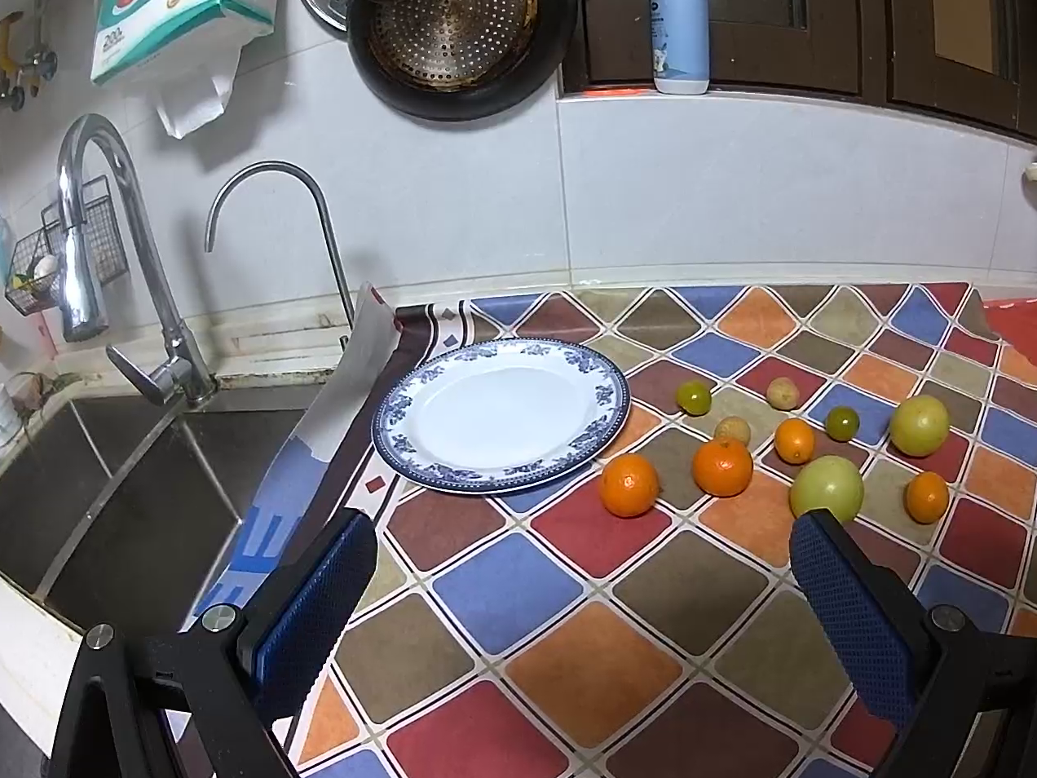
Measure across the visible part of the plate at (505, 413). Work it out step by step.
True size ~ 21.5 cm
Edge pixels: (373, 440), (629, 391)
Apparent size = sqrt((629 - 373)**2 + (440 - 391)**2) = 261 px
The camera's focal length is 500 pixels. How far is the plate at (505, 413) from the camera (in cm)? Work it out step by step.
Depth = focal length * true size / apparent size = 500 * 21.5 / 261 = 41.2 cm
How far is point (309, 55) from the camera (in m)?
0.40
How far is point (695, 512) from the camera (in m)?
0.31
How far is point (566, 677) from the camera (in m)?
0.22
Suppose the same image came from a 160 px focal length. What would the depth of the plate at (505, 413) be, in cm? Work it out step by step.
Depth = focal length * true size / apparent size = 160 * 21.5 / 261 = 13.2 cm
